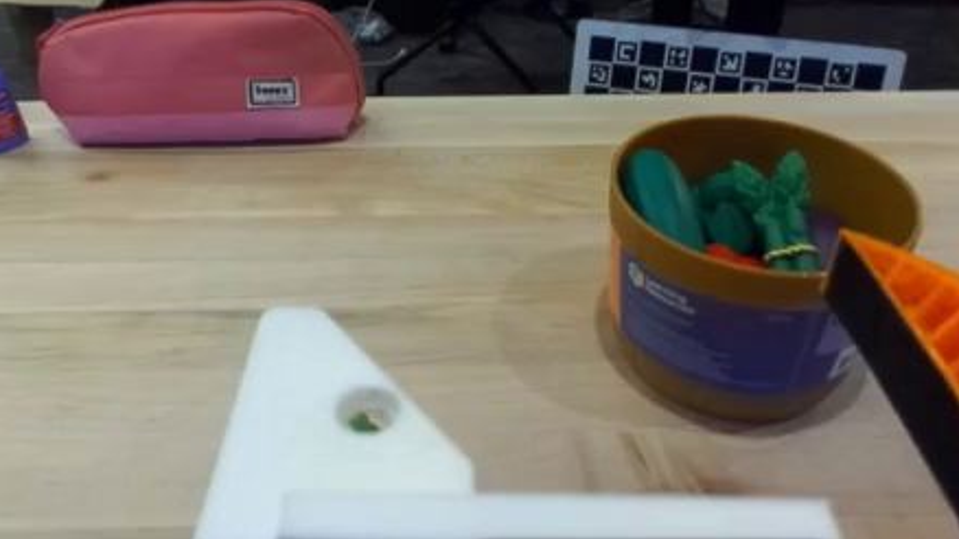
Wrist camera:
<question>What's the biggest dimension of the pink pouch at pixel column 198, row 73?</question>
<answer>234mm</answer>
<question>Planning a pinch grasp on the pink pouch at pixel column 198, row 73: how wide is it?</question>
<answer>103mm</answer>
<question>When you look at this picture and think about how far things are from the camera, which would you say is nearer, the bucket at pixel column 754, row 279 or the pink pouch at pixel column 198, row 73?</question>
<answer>the bucket</answer>
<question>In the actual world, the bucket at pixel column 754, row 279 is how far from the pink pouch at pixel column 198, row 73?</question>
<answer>419mm</answer>
